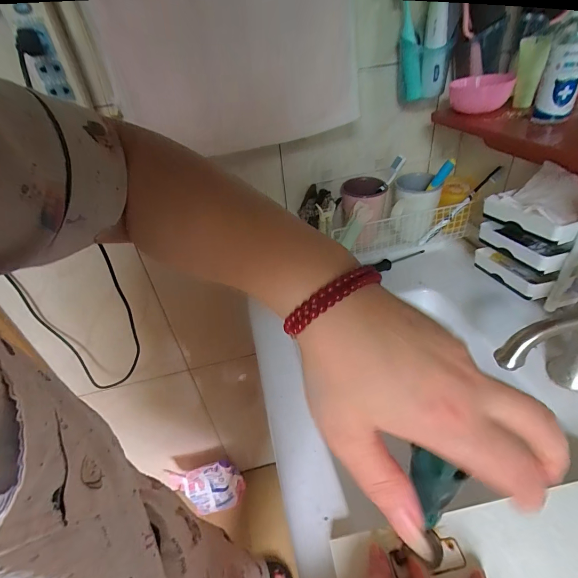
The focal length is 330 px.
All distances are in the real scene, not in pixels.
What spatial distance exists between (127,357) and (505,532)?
750 mm

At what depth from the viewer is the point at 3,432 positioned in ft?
0.413

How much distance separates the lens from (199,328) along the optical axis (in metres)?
0.775

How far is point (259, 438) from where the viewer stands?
112.7 cm

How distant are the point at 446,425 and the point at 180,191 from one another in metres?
0.225

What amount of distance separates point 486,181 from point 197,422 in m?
0.964

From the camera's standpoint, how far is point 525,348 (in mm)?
361

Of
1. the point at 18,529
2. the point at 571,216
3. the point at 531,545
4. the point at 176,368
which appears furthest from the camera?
the point at 176,368

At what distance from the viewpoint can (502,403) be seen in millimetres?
147

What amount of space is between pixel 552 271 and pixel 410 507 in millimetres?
429

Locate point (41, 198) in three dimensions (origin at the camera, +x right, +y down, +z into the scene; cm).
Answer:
(-13.3, -4.9, 17.8)

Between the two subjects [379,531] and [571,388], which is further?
[571,388]

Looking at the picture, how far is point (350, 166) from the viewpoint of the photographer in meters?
0.601

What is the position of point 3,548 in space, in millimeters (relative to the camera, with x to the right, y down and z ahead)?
(-100, 91, 116)

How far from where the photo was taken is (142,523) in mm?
210

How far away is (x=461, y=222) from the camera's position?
583mm

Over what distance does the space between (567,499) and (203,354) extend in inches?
27.31

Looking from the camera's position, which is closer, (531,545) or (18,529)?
(18,529)

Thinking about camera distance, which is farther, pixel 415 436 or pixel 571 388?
pixel 571 388

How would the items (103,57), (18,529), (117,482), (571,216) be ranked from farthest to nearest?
1. (103,57)
2. (571,216)
3. (117,482)
4. (18,529)

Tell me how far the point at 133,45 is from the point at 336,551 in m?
0.568

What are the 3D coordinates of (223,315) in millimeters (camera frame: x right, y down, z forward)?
(-148, 61, 752)

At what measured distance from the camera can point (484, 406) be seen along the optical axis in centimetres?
14.5
